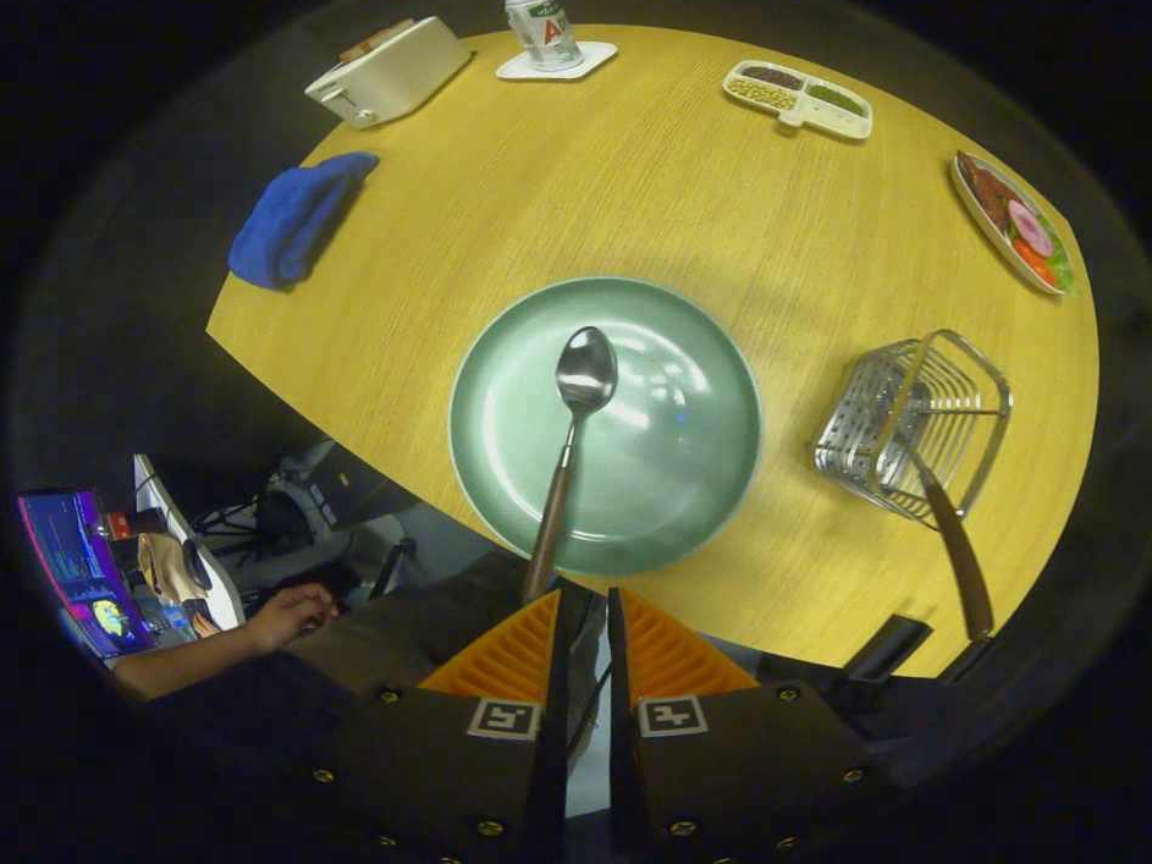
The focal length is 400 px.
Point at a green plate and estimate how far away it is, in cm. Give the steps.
Location: (668, 440)
Edges: (450, 426), (760, 426)
Size in pixels = 760 - 450 = 310 px
Physical size ≈ 20.5 cm
Distance = focal length × physical size / size in pixels = 400 × 20.5 / 310 = 26.5 cm
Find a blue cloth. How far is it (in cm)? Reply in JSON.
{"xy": [306, 199], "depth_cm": 23.6}
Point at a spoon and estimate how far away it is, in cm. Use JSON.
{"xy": [588, 361], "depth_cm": 26.2}
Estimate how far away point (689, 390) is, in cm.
25.9
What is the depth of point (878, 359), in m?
0.217
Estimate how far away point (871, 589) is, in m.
0.252
